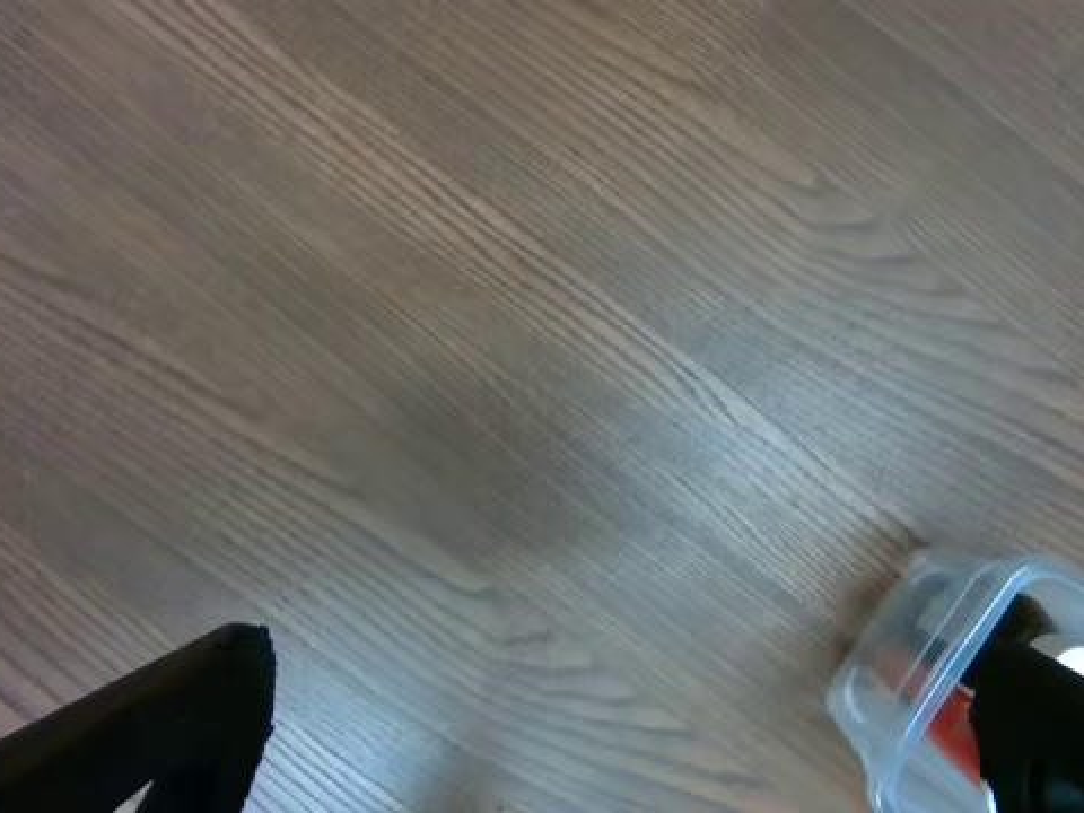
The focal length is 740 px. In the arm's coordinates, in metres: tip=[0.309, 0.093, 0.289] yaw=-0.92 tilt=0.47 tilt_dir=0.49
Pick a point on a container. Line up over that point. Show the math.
Container: at (947, 610)
Where the gripper would land: (575, 479)
Gap right in the image: about 0.207 m
Gap up in the image: about -0.072 m
Image right, in the arm's axes = (cos(yaw), sin(yaw)) = (cos(-0.92), sin(-0.92)) = (0.606, -0.796)
Image up, in the arm's axes = (-sin(yaw), cos(yaw)) = (0.796, 0.606)
Move = gap right * image right + gap up * image up = 0.207 * (0.606, -0.796) + (-0.072) * (0.796, 0.606) = (0.068, -0.208) m
New position = tip + move = (0.309, 0.093) + (0.068, -0.208) = (0.377, -0.115) m
Distance to move = sqrt(0.068^2 + (-0.208)^2) = 0.219 m
Lined up before the move (within 0.02 m)? 0.219 >= 0.02, so no
